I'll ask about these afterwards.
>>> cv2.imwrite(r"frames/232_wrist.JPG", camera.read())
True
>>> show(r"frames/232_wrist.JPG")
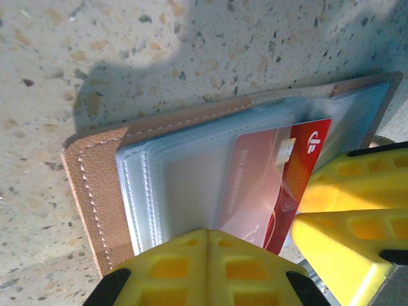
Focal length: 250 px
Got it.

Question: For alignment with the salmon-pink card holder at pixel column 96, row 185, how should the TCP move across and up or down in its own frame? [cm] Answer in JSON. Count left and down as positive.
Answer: {"left_cm": 3.0, "down_cm": -3.5}

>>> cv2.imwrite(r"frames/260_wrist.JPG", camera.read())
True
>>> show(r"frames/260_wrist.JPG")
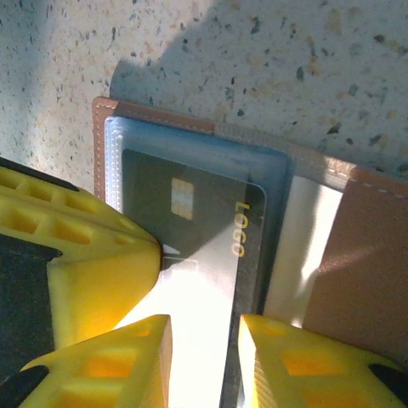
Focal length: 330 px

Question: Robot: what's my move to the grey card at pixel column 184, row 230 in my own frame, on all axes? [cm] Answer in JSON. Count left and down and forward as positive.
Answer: {"left_cm": 0.7, "down_cm": -2.1, "forward_cm": 1.9}

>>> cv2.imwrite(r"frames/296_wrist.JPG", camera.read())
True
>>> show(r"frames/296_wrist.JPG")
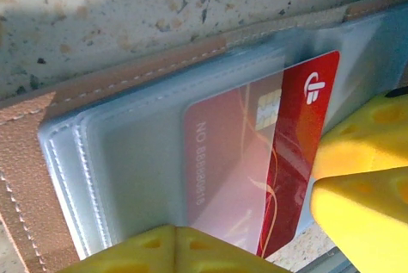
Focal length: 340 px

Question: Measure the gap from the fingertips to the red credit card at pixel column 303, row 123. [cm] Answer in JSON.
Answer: {"value_cm": 5.3}

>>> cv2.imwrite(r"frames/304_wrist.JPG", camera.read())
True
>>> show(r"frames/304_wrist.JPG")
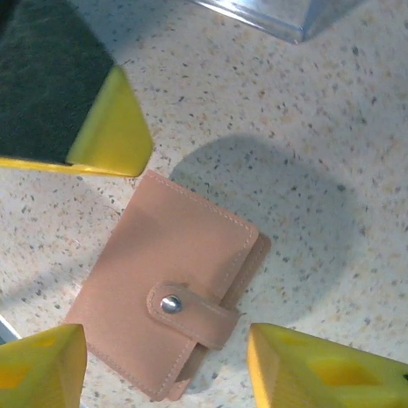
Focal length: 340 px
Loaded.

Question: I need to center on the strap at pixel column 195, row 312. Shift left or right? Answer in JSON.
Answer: {"value": "right"}

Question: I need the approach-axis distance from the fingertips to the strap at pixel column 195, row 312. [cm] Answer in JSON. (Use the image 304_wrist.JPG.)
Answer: {"value_cm": 6.2}

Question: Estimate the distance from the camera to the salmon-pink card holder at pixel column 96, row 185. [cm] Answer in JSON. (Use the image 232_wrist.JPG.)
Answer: {"value_cm": 6.6}

